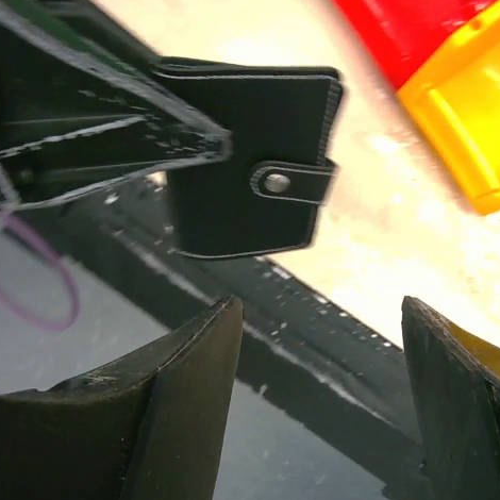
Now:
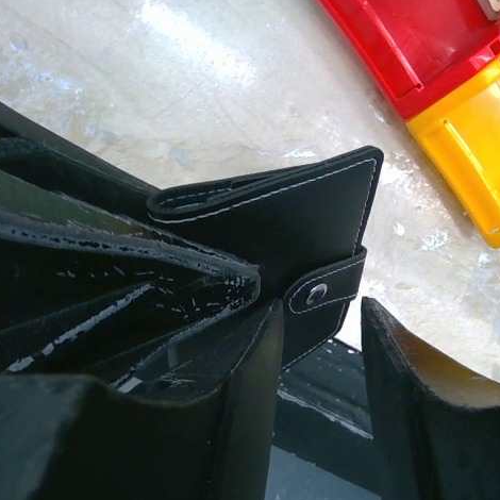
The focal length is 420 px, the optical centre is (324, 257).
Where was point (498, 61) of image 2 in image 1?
[469, 24]
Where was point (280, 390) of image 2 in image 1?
[274, 344]
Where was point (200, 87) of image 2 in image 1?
hidden
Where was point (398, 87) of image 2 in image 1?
[389, 60]
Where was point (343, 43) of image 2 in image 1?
[349, 29]
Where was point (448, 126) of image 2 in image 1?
[432, 92]
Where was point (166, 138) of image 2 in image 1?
hidden
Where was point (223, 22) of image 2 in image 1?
[250, 14]
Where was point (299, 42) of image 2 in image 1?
[312, 29]
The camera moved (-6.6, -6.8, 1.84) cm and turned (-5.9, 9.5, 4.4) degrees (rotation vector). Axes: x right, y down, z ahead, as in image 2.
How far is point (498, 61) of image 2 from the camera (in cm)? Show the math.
In image 1: (469, 24)
Lens distortion: small
With the camera's turn undone = (469, 24) rotated by (5.9, -9.5, -4.4) degrees = (381, -34)
Parallax in x = 381 − 498 = -117 px
Pixels from centre = 381 − 324 = 57 px
Depth = (focal length × move right − pixels from centre × move ahead) / parallax = (420 × (-6.6) − 57 × 1.84) / (-117) = (-2772 − 104.88) / (-117) = -2876.88 / (-117) = 24.6 cm
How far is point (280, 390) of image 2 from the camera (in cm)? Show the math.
In image 1: (274, 344)
Lens distortion: small
With the camera's turn undone = (274, 344) rotated by (5.9, -9.5, -4.4) degrees = (208, 308)
Parallax in y = 308 − 390 = -82 px
Pixels from centre = 308 − 257 = 51 px
Depth = (focal length × move down − pixels from centre × move ahead) / parallax = (420 × (-6.8) − 51 × 1.84) / (-82) = (-2856 − 93.84) / (-82) = -2949.84 / (-82) = 36.0 cm
